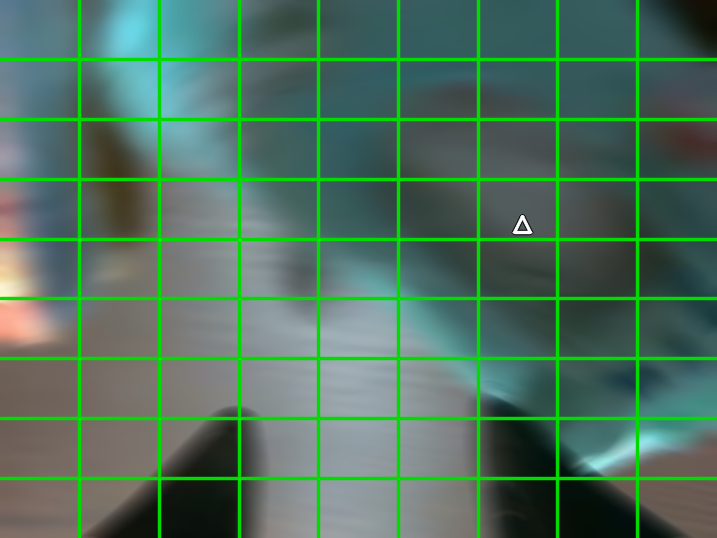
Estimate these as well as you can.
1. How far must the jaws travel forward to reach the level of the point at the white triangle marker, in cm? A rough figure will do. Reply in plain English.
Roughly 2 cm ahead of the tips.
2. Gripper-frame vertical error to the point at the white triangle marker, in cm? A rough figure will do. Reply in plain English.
About 4 cm up.
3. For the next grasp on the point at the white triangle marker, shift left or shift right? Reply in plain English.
Right, judging by the image.
